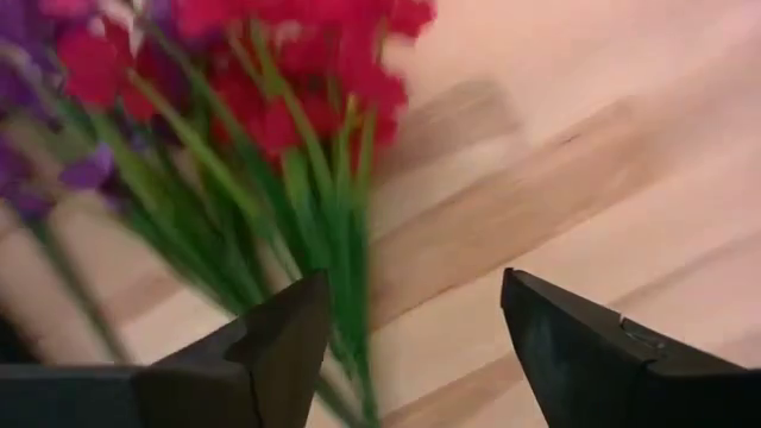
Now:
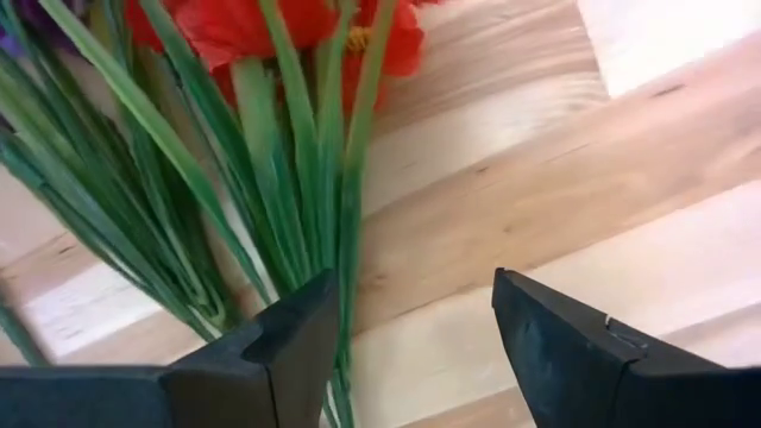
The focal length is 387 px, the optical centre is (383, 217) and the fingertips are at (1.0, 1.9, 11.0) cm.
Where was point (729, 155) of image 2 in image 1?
[614, 180]
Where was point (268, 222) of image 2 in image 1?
[304, 251]
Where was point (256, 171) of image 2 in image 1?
[296, 217]
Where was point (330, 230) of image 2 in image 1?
[350, 252]
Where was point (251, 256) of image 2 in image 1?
[295, 276]
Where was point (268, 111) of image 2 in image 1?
[302, 177]
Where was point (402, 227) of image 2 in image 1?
[399, 248]
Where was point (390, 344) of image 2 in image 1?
[397, 337]
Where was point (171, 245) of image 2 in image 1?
[241, 270]
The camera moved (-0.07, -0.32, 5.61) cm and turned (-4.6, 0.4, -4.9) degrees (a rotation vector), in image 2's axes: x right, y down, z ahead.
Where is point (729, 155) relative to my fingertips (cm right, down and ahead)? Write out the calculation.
Match in image 1: (614, 180)
Lens distortion: small
Without the rotation = (614, 180) rotated by (4.6, -0.4, 4.9) degrees = (616, 169)
Shift in x = 616 − 729 = -113 px
Pixels from centre = 616 − 383 = 233 px
Depth = (focal length × move right − pixels from centre × move ahead) ÷ shift = (387 × (-0.07) − 233 × 5.61) ÷ (-113) = (-27.09 − 1307.13) ÷ (-113) = -1334.22 ÷ (-113) = 11.8 cm
Right of the camera ≈ 10.7 cm
Down from the camera ≈ -2.0 cm
From the fingertips = (right, down, depth) − fingertips = (10.7, -2.0, 11.8) − (1.0, 1.9, 11.0) = (9.7, -3.9, 0.8) cm
Between the fingers? no
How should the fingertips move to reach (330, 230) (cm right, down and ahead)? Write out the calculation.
Match in image 1: (350, 252)
Lens distortion: small
Without the rotation = (350, 252) rotated by (4.6, -0.4, 4.9) degrees = (346, 218)
Shift in x = 346 − 330 = 16 px
Pixels from centre = 346 − 383 = -37 px
Depth = (focal length × move right − pixels from centre × move ahead) ÷ shift = (387 × (-0.07) − (-37) × 5.61) ÷ 16 = (-27.09 − (-207.57)) ÷ 16 = 180.48 ÷ 16 = 11.3 cm
Right of the camera = (x − centre x) × depth ÷ focal length = (330 − 383) × 11.3 ÷ 387 = -1.5 cm
Down from the camera = (y − centre y) × depth ÷ focal length = (230 − 217) × 11.3 ÷ 387 = 0.4 cm
From the fingertips = (right, down, depth) − fingertips = (-1.5, 0.4, 11.3) − (1.0, 1.9, 11.0) = (-2.5, -1.5, 0.3) cm
Between the fingers? maybe
